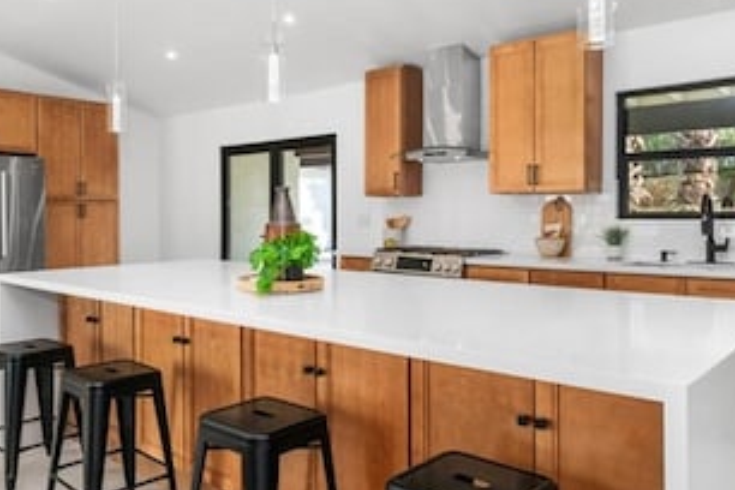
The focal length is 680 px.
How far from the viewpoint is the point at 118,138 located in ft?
24.3

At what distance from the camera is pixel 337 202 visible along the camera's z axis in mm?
6371

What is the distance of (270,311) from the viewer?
84.8 inches

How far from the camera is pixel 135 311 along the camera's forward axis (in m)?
2.99

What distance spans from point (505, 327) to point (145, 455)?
1.92 meters

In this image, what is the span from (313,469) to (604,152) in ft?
11.1

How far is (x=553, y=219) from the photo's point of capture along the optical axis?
499 cm

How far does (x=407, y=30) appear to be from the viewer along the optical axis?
16.7 ft

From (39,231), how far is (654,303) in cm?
573

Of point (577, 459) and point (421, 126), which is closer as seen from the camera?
point (577, 459)

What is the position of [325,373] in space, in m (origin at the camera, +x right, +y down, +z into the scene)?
(-0.15, 0.42, 2.23)

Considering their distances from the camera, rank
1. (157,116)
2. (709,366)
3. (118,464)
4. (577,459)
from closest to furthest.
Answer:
(709,366) < (577,459) < (118,464) < (157,116)

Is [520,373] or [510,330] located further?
[510,330]

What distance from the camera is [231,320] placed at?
2107mm

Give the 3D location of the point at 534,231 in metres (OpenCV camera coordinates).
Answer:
(1.20, -0.10, 5.14)

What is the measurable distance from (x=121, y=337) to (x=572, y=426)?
2.15 m

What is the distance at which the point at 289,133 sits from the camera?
22.0 ft

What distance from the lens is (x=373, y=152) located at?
5661 millimetres

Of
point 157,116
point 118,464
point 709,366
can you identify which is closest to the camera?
point 709,366

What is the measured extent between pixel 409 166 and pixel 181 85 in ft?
9.27

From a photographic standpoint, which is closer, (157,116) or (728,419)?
(728,419)

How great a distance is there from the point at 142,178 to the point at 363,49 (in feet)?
11.9

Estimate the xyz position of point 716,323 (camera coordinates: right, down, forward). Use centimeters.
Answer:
(93, 21, 193)
